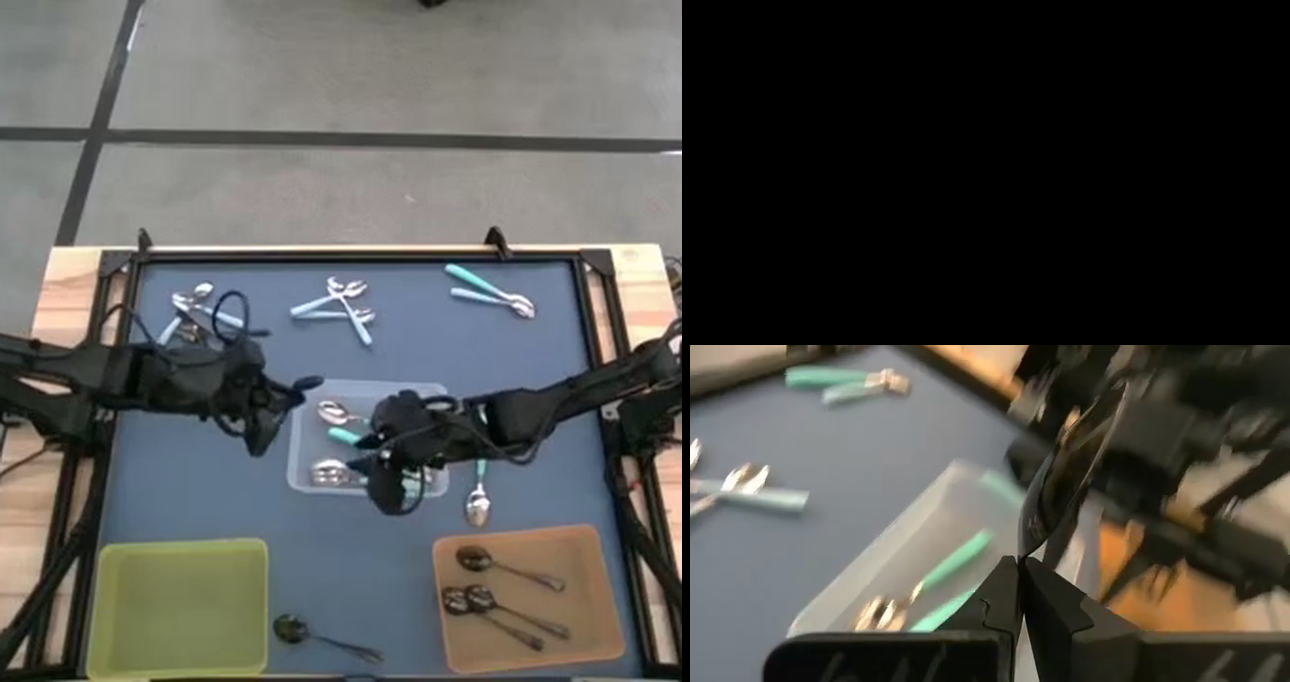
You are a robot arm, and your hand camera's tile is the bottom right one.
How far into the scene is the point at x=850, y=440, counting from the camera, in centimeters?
40.5 cm
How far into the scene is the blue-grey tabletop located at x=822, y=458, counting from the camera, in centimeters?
37.0 cm
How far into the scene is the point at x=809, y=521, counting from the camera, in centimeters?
31.4 cm
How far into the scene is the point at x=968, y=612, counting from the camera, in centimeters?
6.5 cm
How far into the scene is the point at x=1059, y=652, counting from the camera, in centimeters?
6.5 cm
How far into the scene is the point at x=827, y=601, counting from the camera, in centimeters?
27.5 cm
